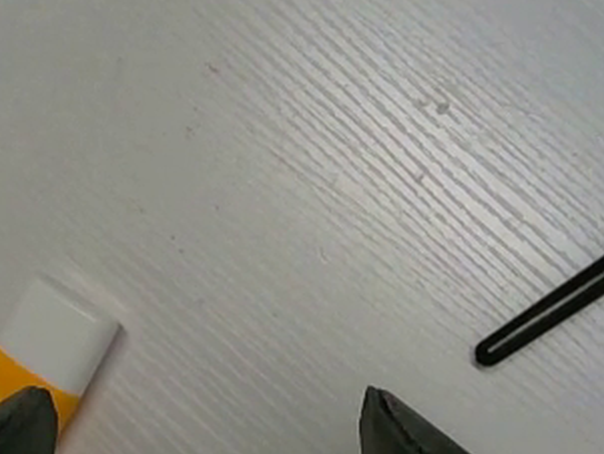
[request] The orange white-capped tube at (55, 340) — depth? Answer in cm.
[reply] 24.2 cm or so.
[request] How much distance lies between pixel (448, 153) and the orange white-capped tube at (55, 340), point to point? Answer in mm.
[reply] Estimated: 136 mm.
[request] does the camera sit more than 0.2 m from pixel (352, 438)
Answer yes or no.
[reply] Yes
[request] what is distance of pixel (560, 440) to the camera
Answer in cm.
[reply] Roughly 23.1 cm.
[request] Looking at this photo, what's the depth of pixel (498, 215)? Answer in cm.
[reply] 24.4 cm from the camera.
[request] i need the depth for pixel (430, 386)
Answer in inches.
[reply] Roughly 9.4 in from the viewpoint.
